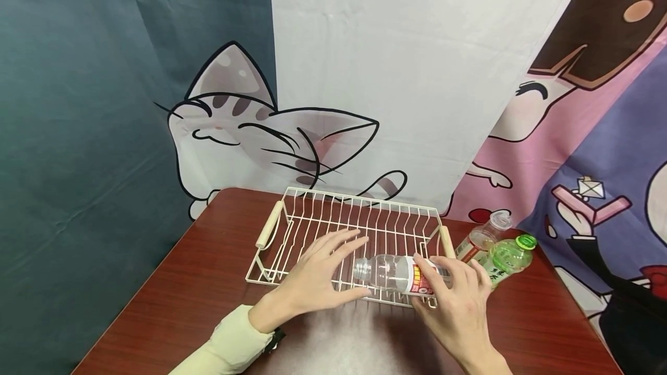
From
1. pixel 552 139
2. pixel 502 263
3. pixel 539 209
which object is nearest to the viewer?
pixel 502 263

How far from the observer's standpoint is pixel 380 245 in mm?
666

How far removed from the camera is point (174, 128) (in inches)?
22.70

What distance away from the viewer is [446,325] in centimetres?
34.2

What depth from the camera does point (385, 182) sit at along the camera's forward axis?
2.326ft

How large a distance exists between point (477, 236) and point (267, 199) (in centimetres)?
60.9

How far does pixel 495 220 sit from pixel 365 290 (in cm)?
35.9

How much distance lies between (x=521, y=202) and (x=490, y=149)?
24.4cm

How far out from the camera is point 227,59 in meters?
0.535

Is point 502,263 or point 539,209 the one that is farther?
point 539,209

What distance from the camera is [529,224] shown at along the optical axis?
2.411 ft

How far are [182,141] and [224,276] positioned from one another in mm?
383

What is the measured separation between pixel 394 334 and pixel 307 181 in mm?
481

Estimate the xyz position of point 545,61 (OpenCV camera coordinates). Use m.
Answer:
(0.478, -0.319, 0.551)

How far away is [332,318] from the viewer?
51.2cm

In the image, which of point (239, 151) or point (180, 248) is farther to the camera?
point (239, 151)

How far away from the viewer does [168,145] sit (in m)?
0.531

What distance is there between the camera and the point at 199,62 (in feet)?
1.722

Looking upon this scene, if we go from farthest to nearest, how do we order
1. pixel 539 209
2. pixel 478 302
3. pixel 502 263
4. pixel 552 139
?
pixel 539 209
pixel 552 139
pixel 502 263
pixel 478 302

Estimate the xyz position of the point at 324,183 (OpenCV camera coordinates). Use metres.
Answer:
(-0.033, -0.016, 0.749)

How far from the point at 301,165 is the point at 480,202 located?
0.545 meters

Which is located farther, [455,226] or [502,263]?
[455,226]

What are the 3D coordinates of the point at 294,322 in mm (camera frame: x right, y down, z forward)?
(-86, 313, 511)
